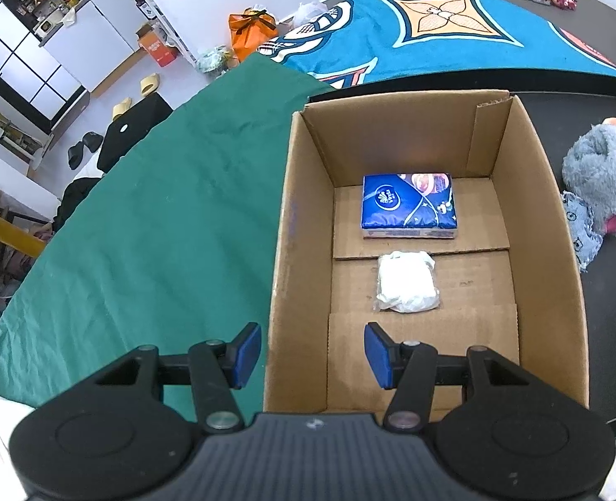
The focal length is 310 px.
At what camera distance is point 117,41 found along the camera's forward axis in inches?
64.05

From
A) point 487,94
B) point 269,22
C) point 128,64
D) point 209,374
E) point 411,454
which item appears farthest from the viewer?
point 128,64

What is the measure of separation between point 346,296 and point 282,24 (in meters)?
1.360

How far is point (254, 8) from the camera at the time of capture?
992mm

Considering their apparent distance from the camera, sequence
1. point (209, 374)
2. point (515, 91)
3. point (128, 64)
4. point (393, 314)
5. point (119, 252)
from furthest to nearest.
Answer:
point (128, 64) > point (119, 252) > point (515, 91) > point (393, 314) > point (209, 374)

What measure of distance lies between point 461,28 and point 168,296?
53.1 cm

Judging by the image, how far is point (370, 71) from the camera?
0.344 m

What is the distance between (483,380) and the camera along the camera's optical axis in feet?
0.225

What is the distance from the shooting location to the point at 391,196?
22.7 centimetres

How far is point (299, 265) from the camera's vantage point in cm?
17.8

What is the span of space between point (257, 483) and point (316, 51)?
47.9 cm

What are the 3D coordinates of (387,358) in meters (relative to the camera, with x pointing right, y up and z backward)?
(0.027, -0.036, -0.097)

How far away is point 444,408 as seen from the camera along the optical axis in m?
0.178

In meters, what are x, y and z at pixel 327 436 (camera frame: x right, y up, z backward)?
(0.004, -0.037, -0.054)

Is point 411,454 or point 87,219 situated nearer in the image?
point 411,454

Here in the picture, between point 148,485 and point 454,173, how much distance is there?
10.74 inches

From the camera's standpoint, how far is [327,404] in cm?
20.7

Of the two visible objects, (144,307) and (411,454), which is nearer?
(411,454)

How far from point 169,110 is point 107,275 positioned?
3.032ft

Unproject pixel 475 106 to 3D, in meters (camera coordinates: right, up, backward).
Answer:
(0.114, 0.099, -0.173)

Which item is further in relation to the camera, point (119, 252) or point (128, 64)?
point (128, 64)

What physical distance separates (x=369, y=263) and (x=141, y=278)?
26.9 cm

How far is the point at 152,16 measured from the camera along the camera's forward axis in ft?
3.601
